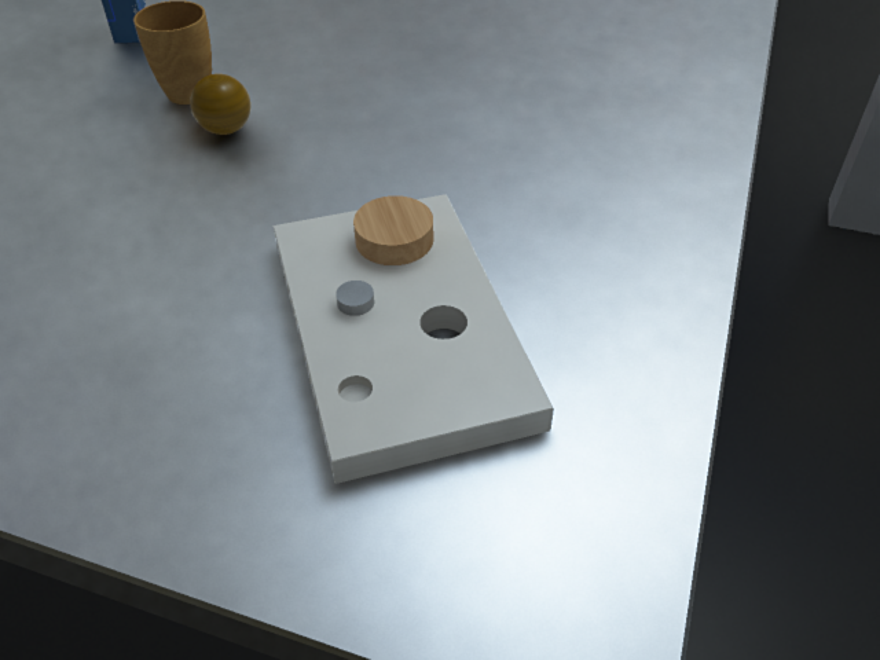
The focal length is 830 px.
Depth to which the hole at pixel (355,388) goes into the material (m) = 0.006
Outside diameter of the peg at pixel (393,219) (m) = 0.044
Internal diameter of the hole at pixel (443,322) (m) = 0.024
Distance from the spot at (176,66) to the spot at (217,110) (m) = 0.059
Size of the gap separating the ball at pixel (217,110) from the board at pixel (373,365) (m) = 0.118
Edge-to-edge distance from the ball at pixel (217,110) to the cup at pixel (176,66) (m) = 0.020
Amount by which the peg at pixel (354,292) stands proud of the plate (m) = 0.007
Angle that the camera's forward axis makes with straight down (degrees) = 44
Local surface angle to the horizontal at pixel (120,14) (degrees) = 90
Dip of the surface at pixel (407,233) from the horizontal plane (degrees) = 0
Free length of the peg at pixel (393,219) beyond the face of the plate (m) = 0.014
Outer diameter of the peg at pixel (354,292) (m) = 0.019
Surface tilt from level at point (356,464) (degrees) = 89
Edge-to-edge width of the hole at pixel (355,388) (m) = 0.016
